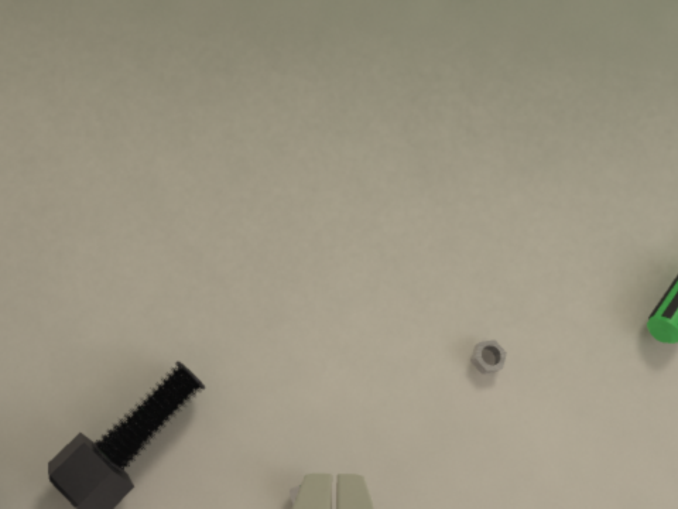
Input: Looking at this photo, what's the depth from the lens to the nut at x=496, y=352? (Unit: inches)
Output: 10.1 inches.
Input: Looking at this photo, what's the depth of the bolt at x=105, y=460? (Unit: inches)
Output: 8.1 inches.
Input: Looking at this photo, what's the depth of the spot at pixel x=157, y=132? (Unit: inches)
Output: 11.2 inches.
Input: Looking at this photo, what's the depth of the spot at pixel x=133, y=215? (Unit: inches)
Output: 10.5 inches.
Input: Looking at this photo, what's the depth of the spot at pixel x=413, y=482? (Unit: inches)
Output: 9.2 inches.
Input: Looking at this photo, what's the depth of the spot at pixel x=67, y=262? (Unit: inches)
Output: 10.0 inches.
